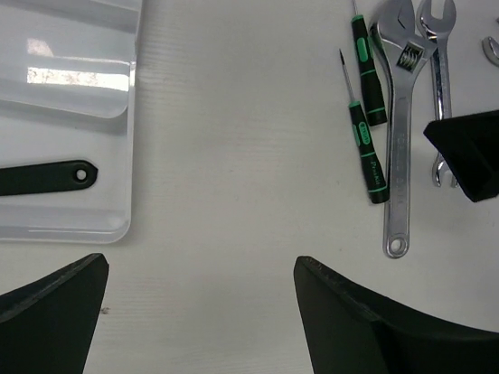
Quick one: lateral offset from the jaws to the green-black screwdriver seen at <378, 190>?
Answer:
Right by 16.0 cm
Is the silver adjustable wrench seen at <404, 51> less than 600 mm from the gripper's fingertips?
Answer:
Yep
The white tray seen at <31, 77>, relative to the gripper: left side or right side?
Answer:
Left
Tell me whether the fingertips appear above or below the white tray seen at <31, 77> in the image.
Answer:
Below
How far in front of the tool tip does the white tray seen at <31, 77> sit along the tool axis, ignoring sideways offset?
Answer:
17.8 cm
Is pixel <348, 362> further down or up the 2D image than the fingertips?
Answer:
Down
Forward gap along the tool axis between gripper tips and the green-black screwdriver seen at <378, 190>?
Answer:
15.4 cm
